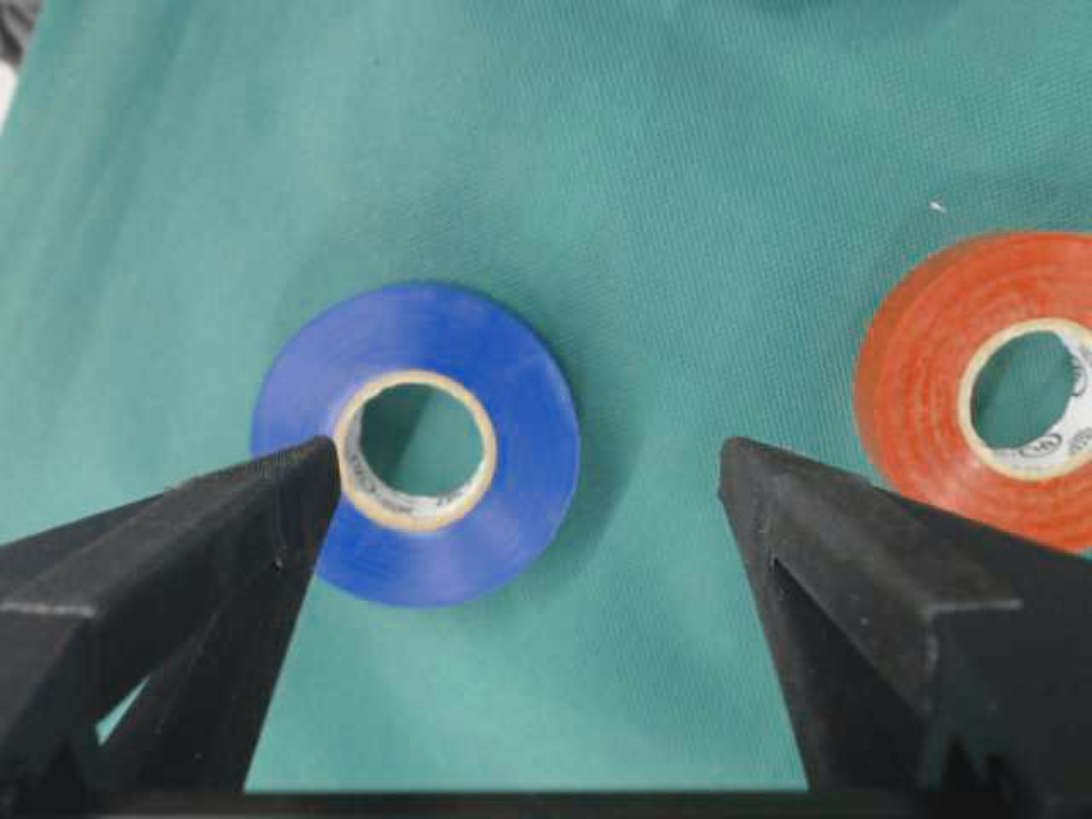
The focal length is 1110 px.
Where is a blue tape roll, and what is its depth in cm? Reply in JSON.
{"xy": [446, 331], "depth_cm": 23.9}
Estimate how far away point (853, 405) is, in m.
0.260
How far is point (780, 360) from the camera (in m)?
0.258
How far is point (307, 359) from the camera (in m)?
0.240
